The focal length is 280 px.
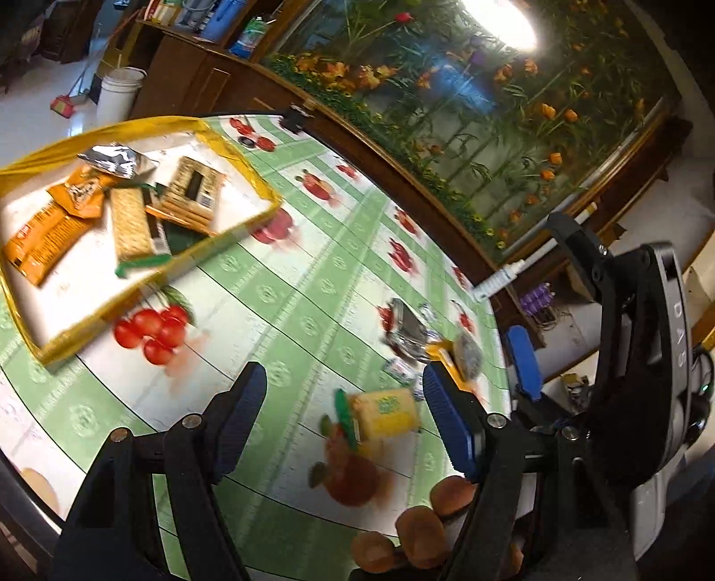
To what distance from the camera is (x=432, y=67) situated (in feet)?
3.018

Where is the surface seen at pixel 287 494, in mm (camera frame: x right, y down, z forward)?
(-41, 146, 158)

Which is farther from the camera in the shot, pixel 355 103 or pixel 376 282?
pixel 355 103

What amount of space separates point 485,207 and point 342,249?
1281 mm

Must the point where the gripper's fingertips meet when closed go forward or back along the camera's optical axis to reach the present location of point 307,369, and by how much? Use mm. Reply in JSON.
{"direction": "forward", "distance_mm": 109}

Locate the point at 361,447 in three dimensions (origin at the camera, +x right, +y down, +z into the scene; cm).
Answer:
(1.6, 14.0, 22.3)

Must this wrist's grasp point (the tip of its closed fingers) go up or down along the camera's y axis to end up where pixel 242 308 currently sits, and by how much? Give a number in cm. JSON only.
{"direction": "up", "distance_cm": 2.2}

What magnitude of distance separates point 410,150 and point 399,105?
24.5cm

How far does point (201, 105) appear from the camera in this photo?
1.081 metres

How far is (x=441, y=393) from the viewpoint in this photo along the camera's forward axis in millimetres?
92

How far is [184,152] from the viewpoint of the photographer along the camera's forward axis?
0.284 m

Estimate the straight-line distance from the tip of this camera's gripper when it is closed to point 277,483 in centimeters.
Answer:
11.6

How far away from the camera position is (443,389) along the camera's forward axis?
0.302ft

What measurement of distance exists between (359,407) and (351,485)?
0.071 metres

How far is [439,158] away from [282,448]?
55.91 inches

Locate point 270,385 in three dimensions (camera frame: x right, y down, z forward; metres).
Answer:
(-0.059, 0.074, 0.208)

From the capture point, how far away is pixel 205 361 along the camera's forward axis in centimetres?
18.3

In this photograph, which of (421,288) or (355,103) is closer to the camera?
(421,288)

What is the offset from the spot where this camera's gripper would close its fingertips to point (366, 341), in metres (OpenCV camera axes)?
(0.026, 0.021, 0.184)

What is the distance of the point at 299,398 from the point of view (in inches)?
8.53

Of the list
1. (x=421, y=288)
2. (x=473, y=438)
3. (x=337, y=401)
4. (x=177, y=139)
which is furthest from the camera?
(x=421, y=288)

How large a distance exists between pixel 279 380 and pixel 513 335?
0.613 ft

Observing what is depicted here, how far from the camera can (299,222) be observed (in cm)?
36.8

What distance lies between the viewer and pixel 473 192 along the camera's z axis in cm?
129.7

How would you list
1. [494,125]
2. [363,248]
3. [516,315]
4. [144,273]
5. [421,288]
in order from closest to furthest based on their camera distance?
[144,273] < [363,248] < [421,288] < [494,125] < [516,315]

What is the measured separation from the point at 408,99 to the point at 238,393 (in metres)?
1.419

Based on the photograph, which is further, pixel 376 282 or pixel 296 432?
pixel 376 282
